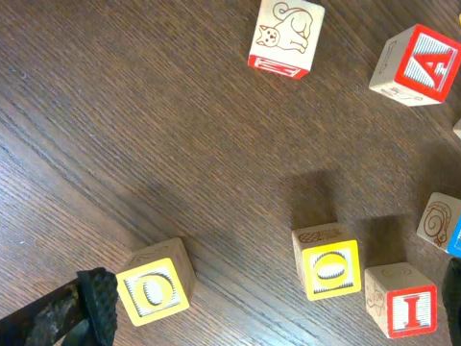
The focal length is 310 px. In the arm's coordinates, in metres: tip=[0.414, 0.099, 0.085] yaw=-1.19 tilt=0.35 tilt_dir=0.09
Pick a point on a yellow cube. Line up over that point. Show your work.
Yellow cube: pixel (324, 244)
Going straight down, the gripper lands at: (251, 210)
Gap right in the picture: about 0.036 m
Gap up in the picture: about -0.011 m
Picture right, in the arm's axes = (cos(yaw), sin(yaw)) = (cos(-1.19), sin(-1.19)) = (0.372, -0.928)
Picture up, in the arm's axes = (-sin(yaw), cos(yaw)) = (0.928, 0.372)
Move = gap right * picture right + gap up * picture up = 0.036 * (0.372, -0.928) + (-0.011) * (0.928, 0.372) = (0.003, -0.037) m
Target = tip + move = (0.414, 0.099) + (0.003, -0.037) = (0.417, 0.062) m
Length of the move = sqrt(0.003^2 + (-0.037)^2) = 0.037 m
Lined up before moving (within 0.02 m)? 0.037 >= 0.02, so no
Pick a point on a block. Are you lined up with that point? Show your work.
Block: pixel (418, 65)
Going straight down, the gripper lands at: (251, 210)
Gap right in the picture: about 0.082 m
Gap up in the picture: about 0.082 m
Picture right, in the arm's axes = (cos(yaw), sin(yaw)) = (cos(-1.19), sin(-1.19)) = (0.372, -0.928)
Picture up, in the arm's axes = (-sin(yaw), cos(yaw)) = (0.928, 0.372)
Move = gap right * picture right + gap up * picture up = 0.082 * (0.372, -0.928) + 0.082 * (0.928, 0.372) = (0.107, -0.046) m
Target = tip + move = (0.414, 0.099) + (0.107, -0.046) = (0.521, 0.053) m
Length of the move = sqrt(0.107^2 + (-0.046)^2) = 0.116 m
Lined up (within 0.02 m)? 0.116 >= 0.02, so no
